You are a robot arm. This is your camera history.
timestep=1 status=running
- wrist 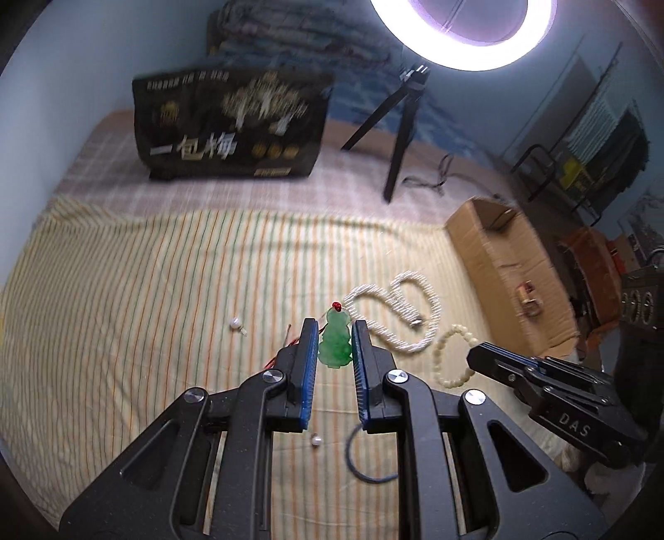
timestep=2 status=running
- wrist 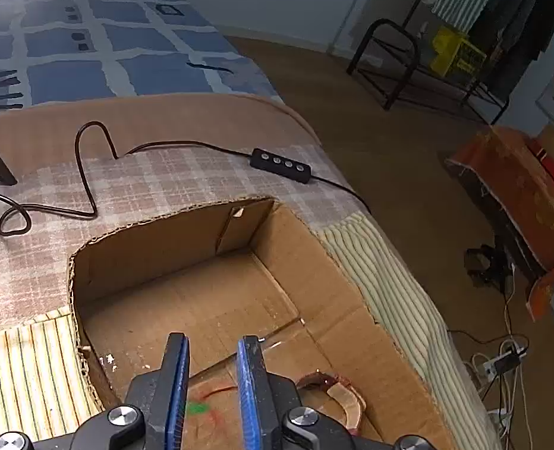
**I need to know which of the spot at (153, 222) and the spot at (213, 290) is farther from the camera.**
The spot at (213, 290).

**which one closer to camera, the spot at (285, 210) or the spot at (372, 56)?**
The spot at (285, 210).

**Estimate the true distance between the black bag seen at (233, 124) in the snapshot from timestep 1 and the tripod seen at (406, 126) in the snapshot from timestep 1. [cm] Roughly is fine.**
About 23 centimeters.

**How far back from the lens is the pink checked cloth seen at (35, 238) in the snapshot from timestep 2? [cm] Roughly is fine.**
About 25 centimeters.

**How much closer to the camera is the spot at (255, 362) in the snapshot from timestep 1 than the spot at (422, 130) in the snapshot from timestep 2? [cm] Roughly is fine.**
155 centimeters.

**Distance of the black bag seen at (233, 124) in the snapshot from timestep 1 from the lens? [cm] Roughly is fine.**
About 25 centimeters.

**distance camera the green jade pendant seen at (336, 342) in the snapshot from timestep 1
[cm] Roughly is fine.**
About 12 centimeters.

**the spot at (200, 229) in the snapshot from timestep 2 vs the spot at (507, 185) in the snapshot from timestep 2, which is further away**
The spot at (507, 185) in the snapshot from timestep 2.

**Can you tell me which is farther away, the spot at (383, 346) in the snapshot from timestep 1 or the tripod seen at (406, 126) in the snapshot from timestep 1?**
The tripod seen at (406, 126) in the snapshot from timestep 1.

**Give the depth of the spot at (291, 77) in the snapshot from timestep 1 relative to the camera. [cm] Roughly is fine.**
About 22 centimeters.

